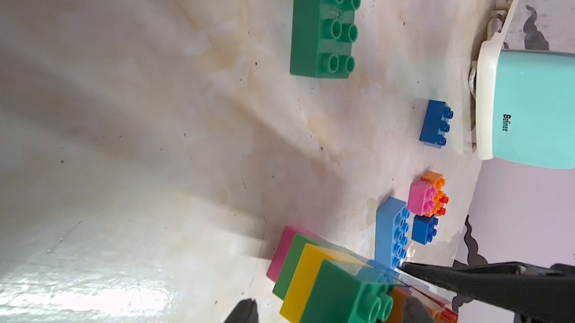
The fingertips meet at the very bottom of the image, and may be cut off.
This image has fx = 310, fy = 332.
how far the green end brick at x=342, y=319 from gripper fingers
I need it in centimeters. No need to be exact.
~2 centimeters
